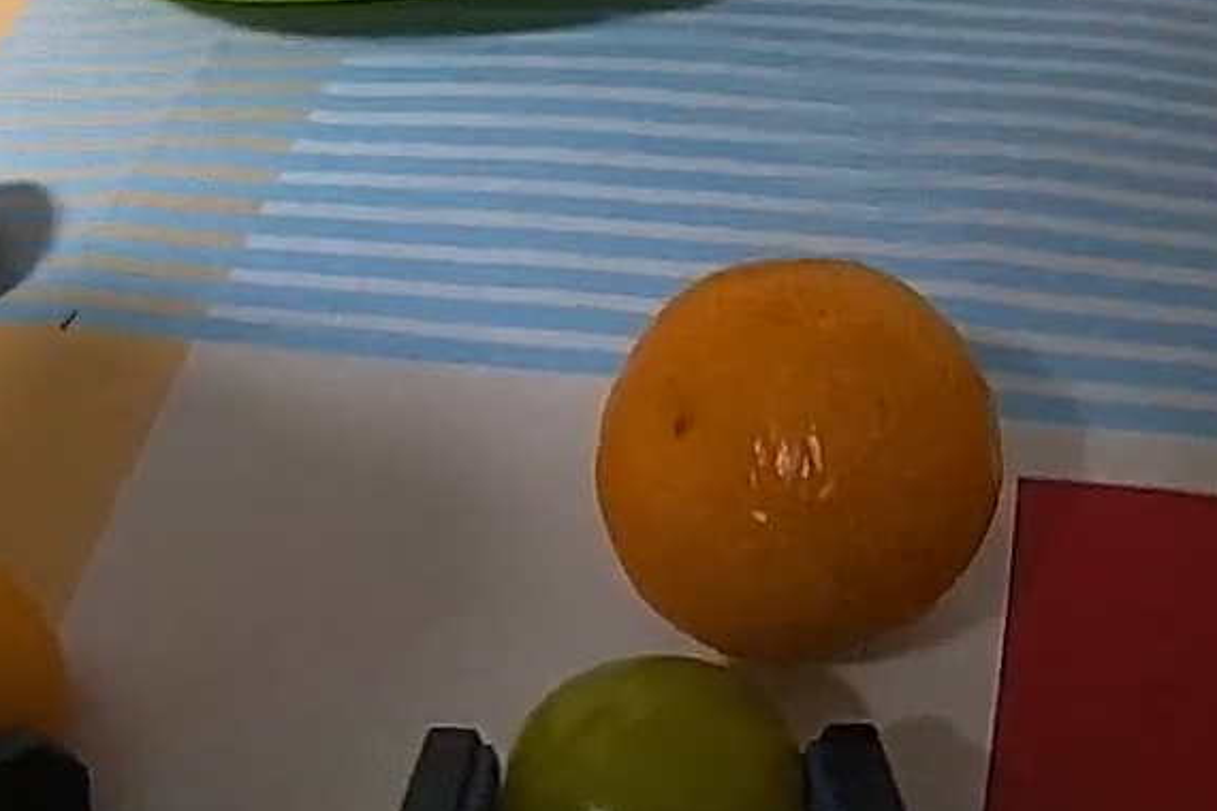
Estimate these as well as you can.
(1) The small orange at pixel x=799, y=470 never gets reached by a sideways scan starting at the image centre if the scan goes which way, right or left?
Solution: Left.
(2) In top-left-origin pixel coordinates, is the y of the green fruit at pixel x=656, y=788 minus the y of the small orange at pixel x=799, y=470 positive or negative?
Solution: Positive.
